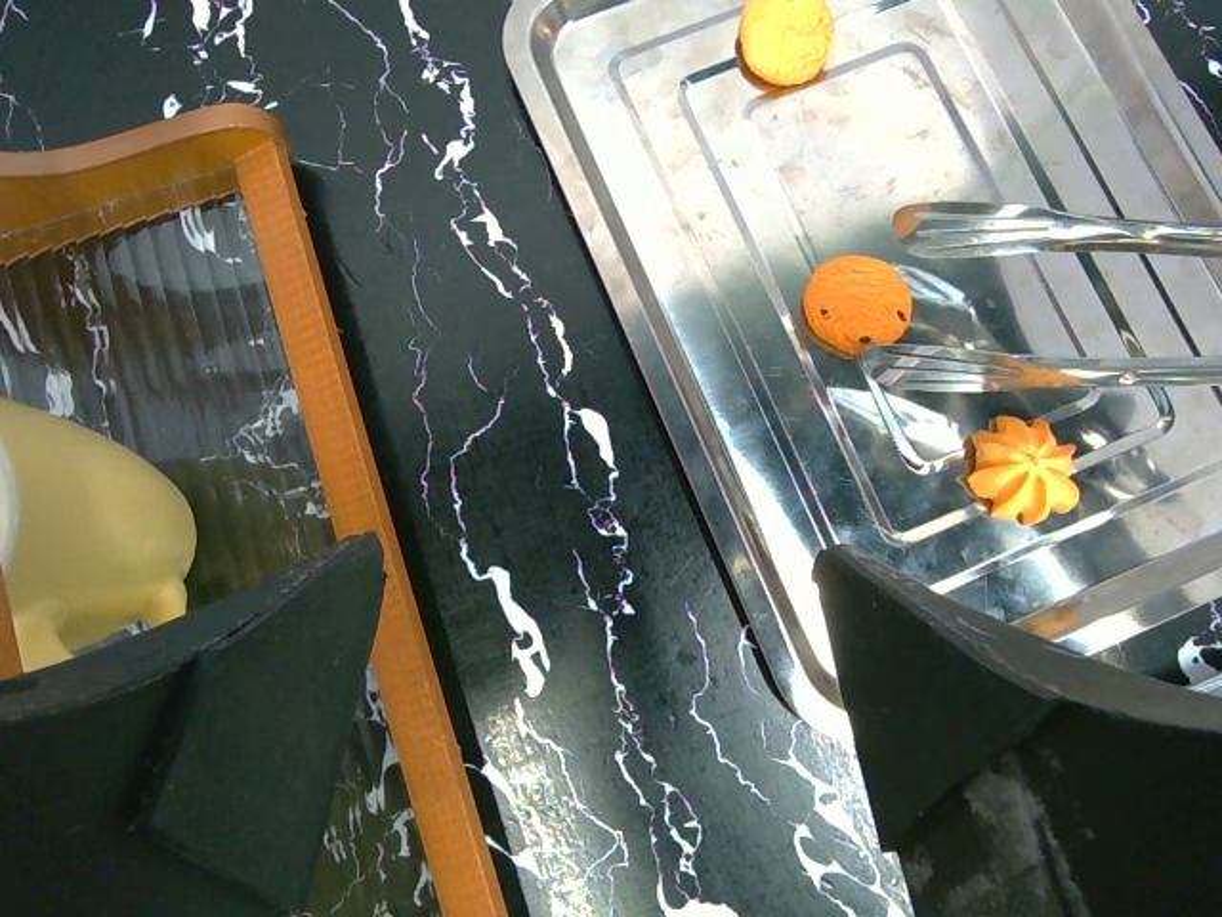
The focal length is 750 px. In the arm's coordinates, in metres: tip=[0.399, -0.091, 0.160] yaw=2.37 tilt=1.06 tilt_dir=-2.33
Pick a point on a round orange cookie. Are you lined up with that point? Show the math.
Round orange cookie: at (854, 300)
Where the gripper would land if lowered straight down: (611, 586)
Offset right in the image ≈ 0.097 m
Offset up in the image ≈ 0.115 m
Image right, in the arm's axes = (cos(yaw), sin(yaw)) = (cos(2.37), sin(2.37)) = (-0.717, 0.697)
Image up, in the arm's axes = (-sin(yaw), cos(yaw)) = (-0.697, -0.717)
Move = offset right × image right + offset up × image up = 0.097 × (-0.717, 0.697) + 0.115 × (-0.697, -0.717) = (-0.150, -0.015) m
New position = tip + move = (0.399, -0.091) + (-0.150, -0.015) = (0.249, -0.106) m
Length of the move = √((-0.150)² + (-0.015)²) = 0.151 m
Lined up (within 0.02 m)? 0.151 ≥ 0.02, so no
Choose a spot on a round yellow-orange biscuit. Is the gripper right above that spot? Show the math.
Round yellow-orange biscuit: at (783, 33)
Where the gripper would land if lowered straight down: (611, 586)
Offset right in the image ≈ 0.071 m
Offset up in the image ≈ 0.237 m
Image right, in the arm's axes = (cos(yaw), sin(yaw)) = (cos(2.37), sin(2.37)) = (-0.717, 0.697)
Image up, in the arm's axes = (-sin(yaw), cos(yaw)) = (-0.697, -0.717)
Move = offset right × image right + offset up × image up = 0.071 × (-0.717, 0.697) + 0.237 × (-0.697, -0.717) = (-0.216, -0.120) m
New position = tip + move = (0.399, -0.091) + (-0.216, -0.120) = (0.183, -0.211) m
Length of the move = √((-0.216)² + (-0.120)²) = 0.247 m
Lined up (within 0.02 m)? 0.247 ≥ 0.02, so no
